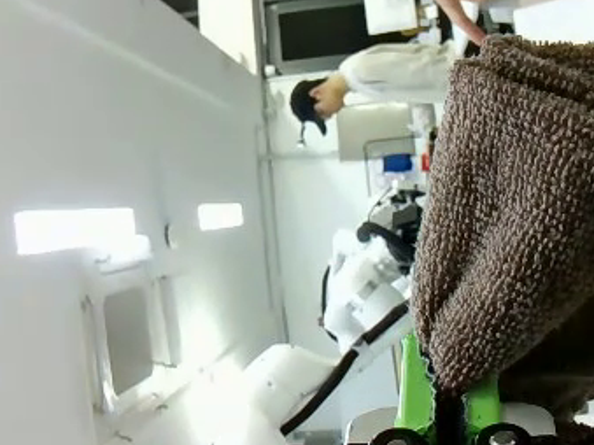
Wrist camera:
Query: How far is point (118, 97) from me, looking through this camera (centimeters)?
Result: About 339.1 cm.
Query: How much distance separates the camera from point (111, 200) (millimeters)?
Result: 3221 mm from the camera.
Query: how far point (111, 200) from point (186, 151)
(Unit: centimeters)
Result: Close to 119.4 cm.
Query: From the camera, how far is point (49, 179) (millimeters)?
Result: Roughly 2665 mm from the viewpoint.
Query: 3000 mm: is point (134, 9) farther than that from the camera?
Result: yes
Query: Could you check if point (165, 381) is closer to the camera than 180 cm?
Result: no
